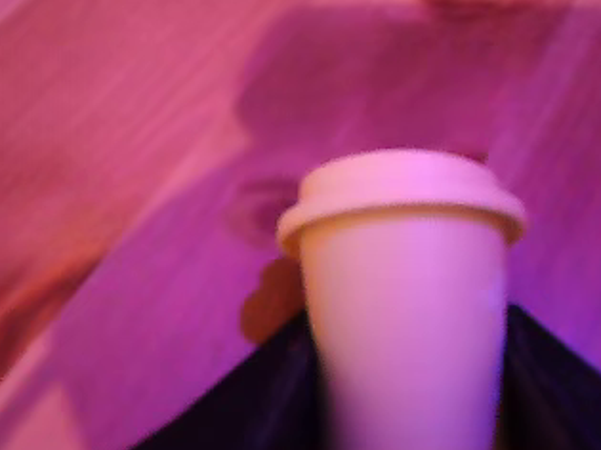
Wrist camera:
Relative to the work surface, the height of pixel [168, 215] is 0 mm.
